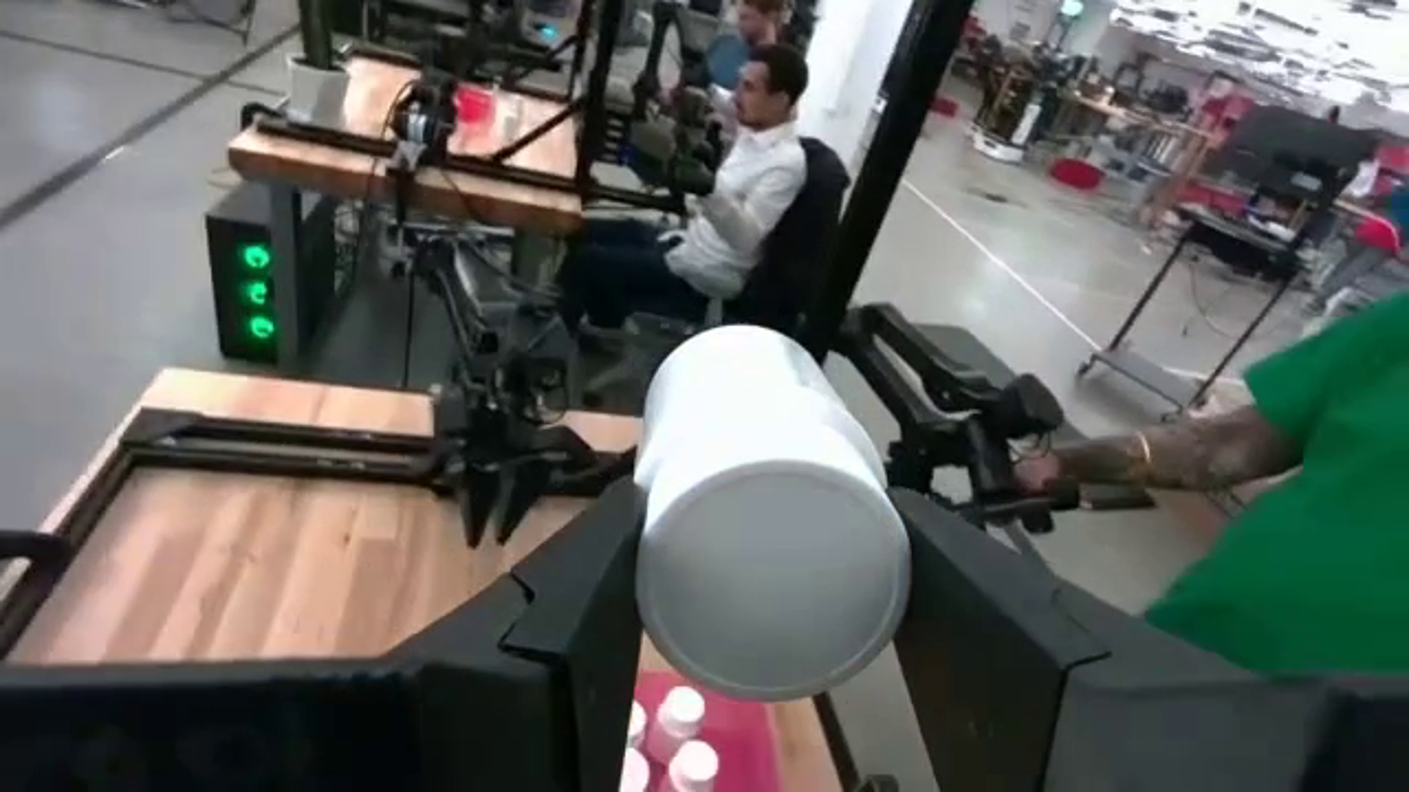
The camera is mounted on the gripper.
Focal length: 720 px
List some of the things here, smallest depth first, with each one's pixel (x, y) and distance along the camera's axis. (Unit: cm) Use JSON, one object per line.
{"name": "white pot", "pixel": [773, 564], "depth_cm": 9.1}
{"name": "pink tray", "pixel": [743, 738], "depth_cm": 66.3}
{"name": "white pot", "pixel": [315, 97], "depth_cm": 175.3}
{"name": "black office chair", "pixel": [776, 295], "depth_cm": 197.8}
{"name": "black computer tower", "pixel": [238, 232], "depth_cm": 205.7}
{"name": "red cup", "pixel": [474, 104], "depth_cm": 208.9}
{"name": "black rolling cart", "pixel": [1284, 152], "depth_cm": 376.2}
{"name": "black monitor", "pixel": [1284, 152], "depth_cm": 376.2}

